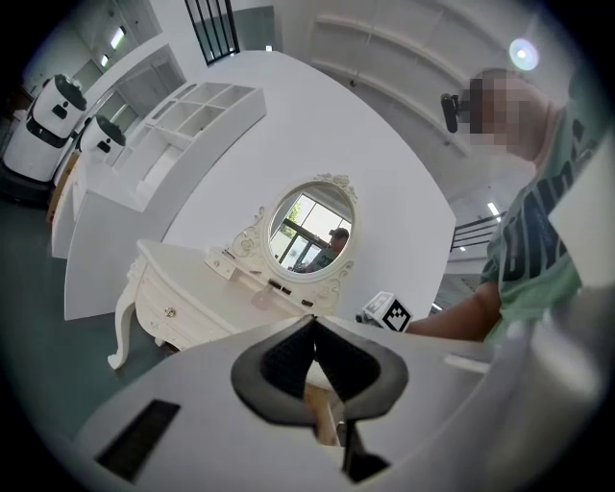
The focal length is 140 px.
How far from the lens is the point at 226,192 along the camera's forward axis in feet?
2.716

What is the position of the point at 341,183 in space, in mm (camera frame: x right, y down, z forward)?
(200, -386, 848)

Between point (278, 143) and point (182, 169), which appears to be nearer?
point (182, 169)

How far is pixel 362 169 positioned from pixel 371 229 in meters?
0.441

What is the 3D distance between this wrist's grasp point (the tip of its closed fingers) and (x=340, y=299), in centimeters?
74.4

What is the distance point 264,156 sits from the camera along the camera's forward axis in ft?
2.906

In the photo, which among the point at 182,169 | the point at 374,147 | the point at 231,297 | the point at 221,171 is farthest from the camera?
the point at 374,147

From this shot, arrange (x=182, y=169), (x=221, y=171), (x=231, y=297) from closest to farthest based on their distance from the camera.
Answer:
(x=231, y=297) → (x=182, y=169) → (x=221, y=171)

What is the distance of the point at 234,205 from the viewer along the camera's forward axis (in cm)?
81.9

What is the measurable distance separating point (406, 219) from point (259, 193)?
0.999 metres

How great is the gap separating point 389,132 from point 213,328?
5.840ft

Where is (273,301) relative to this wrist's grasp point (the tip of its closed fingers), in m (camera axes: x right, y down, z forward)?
(-0.189, 0.230, 0.583)

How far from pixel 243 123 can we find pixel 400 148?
1301 millimetres

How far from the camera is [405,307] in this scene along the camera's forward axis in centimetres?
23.3

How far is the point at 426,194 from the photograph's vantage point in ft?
3.139

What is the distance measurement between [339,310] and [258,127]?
144.0 centimetres

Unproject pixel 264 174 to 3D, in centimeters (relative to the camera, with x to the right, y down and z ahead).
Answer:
(-28.8, -45.9, 86.2)

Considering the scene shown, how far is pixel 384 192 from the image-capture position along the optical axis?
0.913 metres

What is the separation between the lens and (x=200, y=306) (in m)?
0.335

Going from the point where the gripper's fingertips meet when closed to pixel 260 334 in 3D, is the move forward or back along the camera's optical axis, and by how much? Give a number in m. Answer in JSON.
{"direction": "back", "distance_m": 0.035}

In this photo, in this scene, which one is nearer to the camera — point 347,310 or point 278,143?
point 347,310

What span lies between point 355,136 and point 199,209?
1.271 m

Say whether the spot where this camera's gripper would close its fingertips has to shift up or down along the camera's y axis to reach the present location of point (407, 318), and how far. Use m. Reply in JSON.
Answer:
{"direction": "down", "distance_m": 0.085}

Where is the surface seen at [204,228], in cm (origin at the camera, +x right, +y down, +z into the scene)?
(-65.5, -10.6, 78.7)

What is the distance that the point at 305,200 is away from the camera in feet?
2.840

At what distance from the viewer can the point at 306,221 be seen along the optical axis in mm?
850

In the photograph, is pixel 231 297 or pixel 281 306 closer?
pixel 231 297
